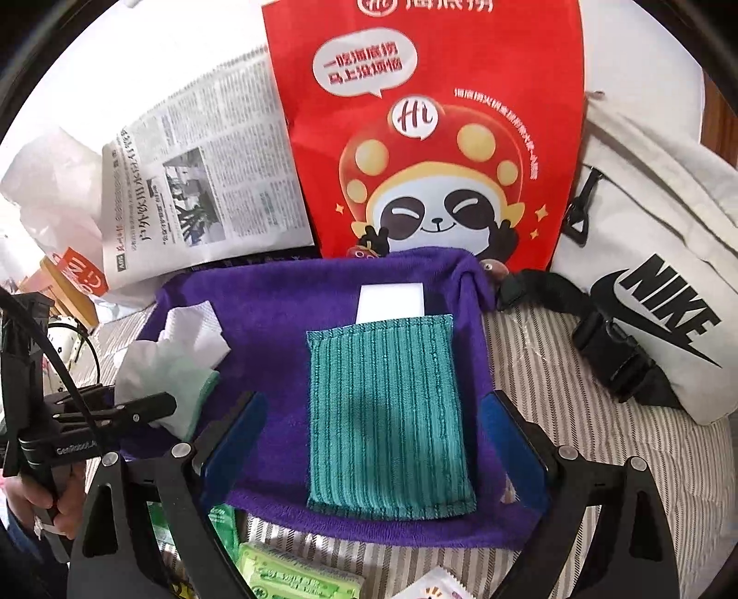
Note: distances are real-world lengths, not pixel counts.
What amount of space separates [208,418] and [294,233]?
0.184m

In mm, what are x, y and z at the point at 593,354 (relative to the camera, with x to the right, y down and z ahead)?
(179, 34, 180)

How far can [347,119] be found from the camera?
17.4 centimetres

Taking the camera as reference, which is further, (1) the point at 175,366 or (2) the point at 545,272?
(2) the point at 545,272

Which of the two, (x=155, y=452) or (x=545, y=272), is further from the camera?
(x=545, y=272)

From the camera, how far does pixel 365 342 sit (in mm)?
170

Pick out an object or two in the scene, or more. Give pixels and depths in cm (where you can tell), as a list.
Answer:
- white sponge block (392,300): 21.4 cm
- red panda paper bag (429,138): 17.4 cm
- teal ribbed cloth (388,415): 14.6 cm
- white Nike bag (660,295)

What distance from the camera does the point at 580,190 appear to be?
0.168 metres

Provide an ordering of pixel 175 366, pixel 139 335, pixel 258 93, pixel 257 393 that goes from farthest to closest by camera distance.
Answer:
pixel 139 335 > pixel 175 366 > pixel 258 93 > pixel 257 393

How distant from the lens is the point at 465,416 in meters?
0.151

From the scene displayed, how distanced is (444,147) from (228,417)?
0.683 ft

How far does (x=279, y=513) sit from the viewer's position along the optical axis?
121mm

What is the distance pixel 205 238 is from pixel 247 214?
6.6 centimetres

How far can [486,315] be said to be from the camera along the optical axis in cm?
23.9

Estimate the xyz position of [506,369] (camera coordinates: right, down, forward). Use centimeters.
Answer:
(10.3, 4.4, 20.2)

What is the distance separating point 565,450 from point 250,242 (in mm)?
293

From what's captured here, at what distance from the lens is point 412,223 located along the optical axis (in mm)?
225

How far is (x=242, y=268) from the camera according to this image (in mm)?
271
